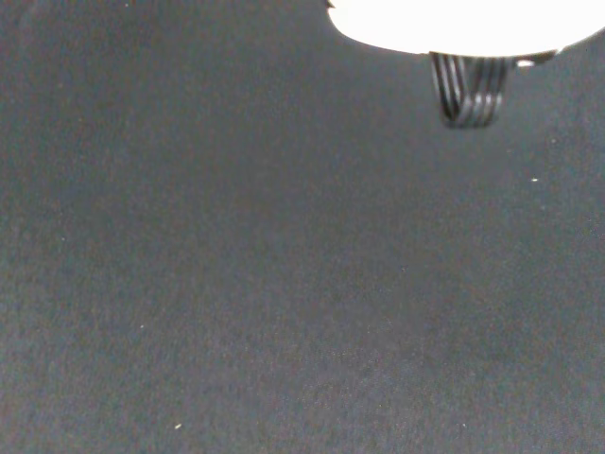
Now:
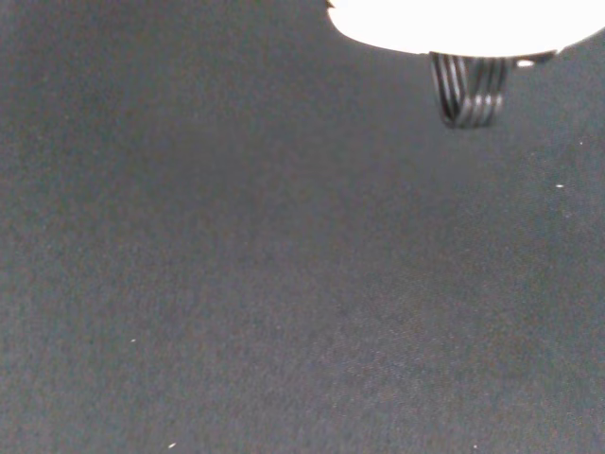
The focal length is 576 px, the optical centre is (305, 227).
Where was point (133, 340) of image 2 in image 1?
[142, 326]
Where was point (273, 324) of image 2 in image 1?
[273, 311]
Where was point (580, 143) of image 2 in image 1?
[553, 141]
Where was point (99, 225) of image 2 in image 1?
[110, 219]
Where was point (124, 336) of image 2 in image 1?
[133, 323]
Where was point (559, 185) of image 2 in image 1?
[534, 179]
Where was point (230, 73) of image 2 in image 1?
[231, 78]
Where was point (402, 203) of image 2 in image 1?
[391, 197]
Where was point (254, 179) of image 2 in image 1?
[254, 175]
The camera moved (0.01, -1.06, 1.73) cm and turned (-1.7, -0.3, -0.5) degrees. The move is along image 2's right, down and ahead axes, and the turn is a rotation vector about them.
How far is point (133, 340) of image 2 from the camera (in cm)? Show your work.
Match in image 1: (142, 326)
Lens distortion: small
Corrected for the turn = (142, 326) rotated by (1.7, 0.3, 0.5) degrees = (145, 307)
Disparity in y = 307 - 340 = -33 px
Pixels from centre = 307 - 227 = 80 px
Depth = (focal length * move down - pixels from centre * move ahead) / disparity = (576 * (-1.06) - 80 * 1.73) / (-33) = (-610.56 - 138.4) / (-33) = -748.96 / (-33) = 22.7 cm
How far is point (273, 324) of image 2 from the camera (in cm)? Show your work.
Match in image 1: (273, 311)
Lens distortion: small
Corrected for the turn = (273, 311) rotated by (1.7, 0.3, 0.5) degrees = (275, 293)
Disparity in y = 293 - 324 = -31 px
Pixels from centre = 293 - 227 = 66 px
Depth = (focal length * move down - pixels from centre * move ahead) / disparity = (576 * (-1.06) - 66 * 1.73) / (-31) = (-610.56 - 114.18) / (-31) = -724.74 / (-31) = 23.4 cm
